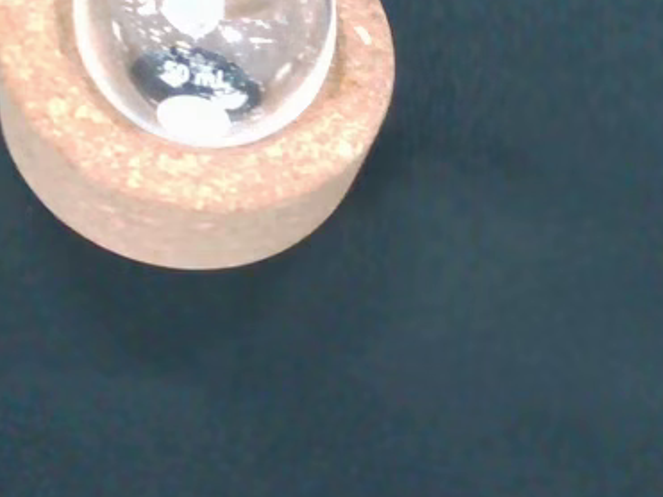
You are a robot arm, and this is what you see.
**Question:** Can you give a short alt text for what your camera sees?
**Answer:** Round glass flask on a cork ring, dark surface

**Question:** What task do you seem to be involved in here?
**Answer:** It looks like handling lab glassware, perhaps picking up or placing a piece on its support, though no action is clearly shown.

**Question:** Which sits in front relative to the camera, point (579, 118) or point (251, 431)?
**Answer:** point (251, 431)

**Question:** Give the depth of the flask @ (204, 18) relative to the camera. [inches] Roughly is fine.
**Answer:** 8

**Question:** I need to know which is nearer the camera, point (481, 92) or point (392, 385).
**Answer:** point (392, 385)

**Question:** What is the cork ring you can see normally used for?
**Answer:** It holds round-bottomed glassware upright so that it doesn't roll or tip over.

